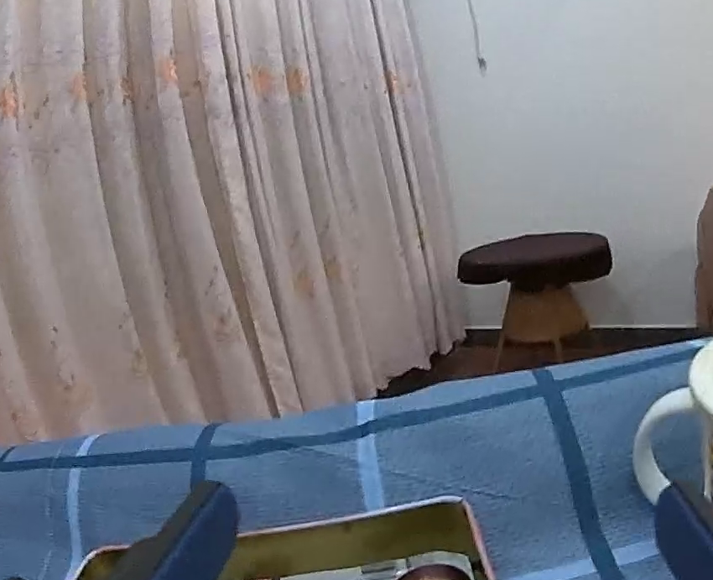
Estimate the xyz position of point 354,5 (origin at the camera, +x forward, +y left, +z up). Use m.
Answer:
(1.976, 0.054, 1.223)

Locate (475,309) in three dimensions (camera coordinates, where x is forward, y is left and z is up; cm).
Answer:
(256.6, -60.1, -9.6)

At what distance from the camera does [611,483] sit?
0.22 metres

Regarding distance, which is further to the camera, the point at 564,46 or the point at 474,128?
the point at 474,128

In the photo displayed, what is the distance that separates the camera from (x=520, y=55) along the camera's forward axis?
2.15 meters

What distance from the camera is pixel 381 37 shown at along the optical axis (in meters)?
2.12

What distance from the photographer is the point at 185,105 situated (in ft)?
4.39

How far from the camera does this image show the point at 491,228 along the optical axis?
248.4 centimetres

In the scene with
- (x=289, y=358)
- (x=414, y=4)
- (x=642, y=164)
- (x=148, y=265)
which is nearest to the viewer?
(x=148, y=265)

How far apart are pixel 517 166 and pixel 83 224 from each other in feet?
6.25

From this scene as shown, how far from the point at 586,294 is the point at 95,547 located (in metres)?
2.41

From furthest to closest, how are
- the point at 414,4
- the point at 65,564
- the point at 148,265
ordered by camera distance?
the point at 414,4 → the point at 148,265 → the point at 65,564

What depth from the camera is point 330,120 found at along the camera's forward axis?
192.1 cm

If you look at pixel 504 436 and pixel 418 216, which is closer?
pixel 504 436

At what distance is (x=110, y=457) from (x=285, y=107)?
5.059 feet

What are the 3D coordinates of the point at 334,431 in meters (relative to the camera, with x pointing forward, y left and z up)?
(0.284, 0.014, -0.079)

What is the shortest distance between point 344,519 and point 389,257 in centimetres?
193.6

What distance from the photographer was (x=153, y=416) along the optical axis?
48.39 inches

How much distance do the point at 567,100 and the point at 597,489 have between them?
2266mm

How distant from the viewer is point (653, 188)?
1.99 metres

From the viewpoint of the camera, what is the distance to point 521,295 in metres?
1.94

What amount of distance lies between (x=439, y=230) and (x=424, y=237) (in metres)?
0.14

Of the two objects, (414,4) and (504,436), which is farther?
(414,4)
